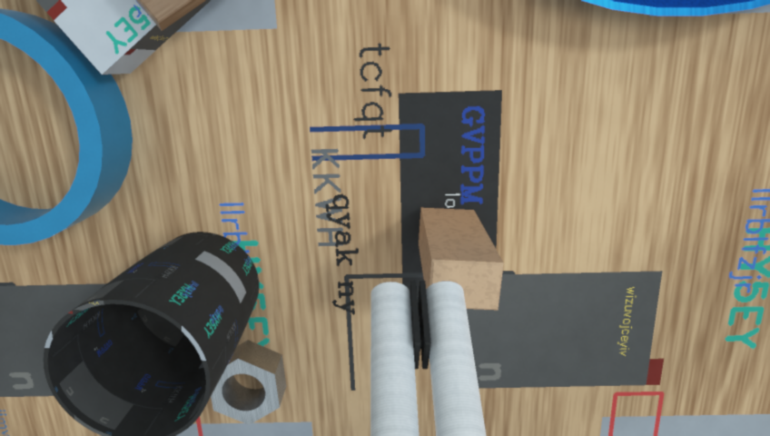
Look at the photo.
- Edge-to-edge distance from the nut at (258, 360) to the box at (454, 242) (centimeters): 9
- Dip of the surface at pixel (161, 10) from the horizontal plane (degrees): 23
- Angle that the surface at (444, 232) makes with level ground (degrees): 90
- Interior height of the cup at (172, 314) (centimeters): 7
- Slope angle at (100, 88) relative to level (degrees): 90
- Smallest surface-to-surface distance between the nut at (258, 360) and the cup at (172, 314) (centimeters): 1
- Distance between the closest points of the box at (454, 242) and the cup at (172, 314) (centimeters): 8
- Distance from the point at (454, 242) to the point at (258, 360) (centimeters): 12
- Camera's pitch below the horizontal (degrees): 73
